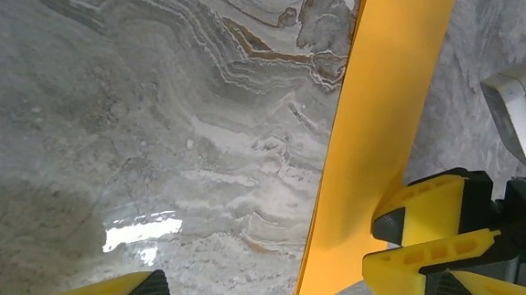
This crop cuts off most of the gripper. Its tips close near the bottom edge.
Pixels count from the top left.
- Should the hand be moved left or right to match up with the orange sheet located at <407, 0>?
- right
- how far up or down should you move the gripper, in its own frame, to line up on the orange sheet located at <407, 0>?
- 65mm up
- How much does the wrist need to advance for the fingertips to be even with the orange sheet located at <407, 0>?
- 135mm
